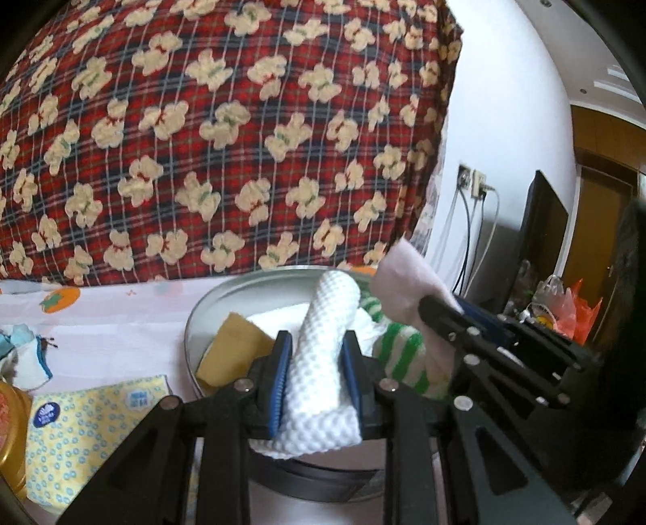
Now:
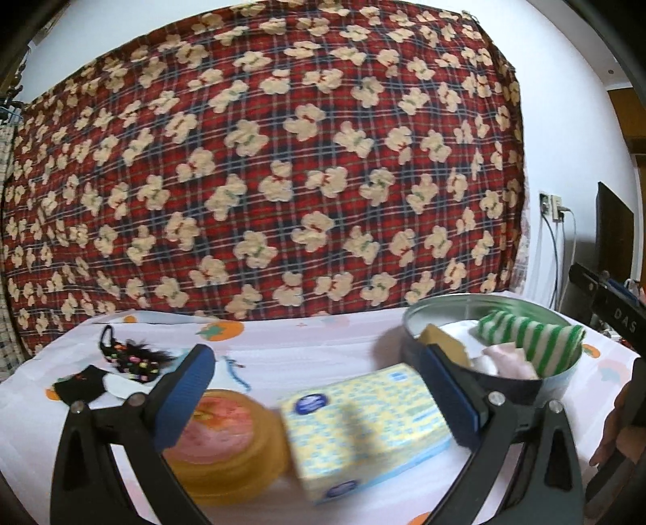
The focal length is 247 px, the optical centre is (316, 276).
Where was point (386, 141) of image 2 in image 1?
[248, 72]
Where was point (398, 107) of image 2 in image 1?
[282, 37]
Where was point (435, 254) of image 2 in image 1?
[300, 212]
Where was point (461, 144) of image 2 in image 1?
[359, 86]
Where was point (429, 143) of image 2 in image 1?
[312, 78]
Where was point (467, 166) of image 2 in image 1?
[363, 112]
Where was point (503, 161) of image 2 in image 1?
[416, 117]
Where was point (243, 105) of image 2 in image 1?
[100, 41]
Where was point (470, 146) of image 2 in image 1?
[373, 91]
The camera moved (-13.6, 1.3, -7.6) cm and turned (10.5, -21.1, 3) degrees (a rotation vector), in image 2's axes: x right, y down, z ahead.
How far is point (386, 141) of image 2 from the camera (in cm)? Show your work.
Match in image 1: (248, 72)
Lens distortion: too large to triangulate
Depth by eye ≈ 40.8 cm
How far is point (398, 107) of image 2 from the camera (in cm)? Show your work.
Match in image 1: (282, 37)
Lens distortion: too large to triangulate
Depth by eye ≈ 40.0 cm
